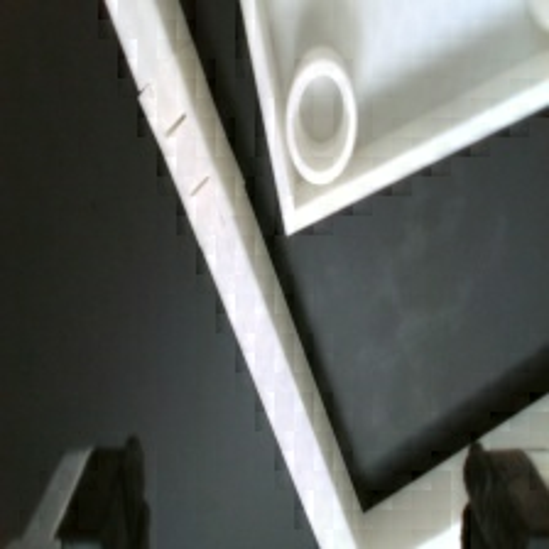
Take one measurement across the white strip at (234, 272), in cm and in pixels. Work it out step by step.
True span: about 3.4 cm
Endpoints: (215, 280), (270, 260)
Span in the image = sqrt((270 - 215)^2 + (280 - 260)^2) = 59 px
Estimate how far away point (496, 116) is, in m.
0.167
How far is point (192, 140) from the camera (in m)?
0.186
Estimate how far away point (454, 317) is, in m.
0.223
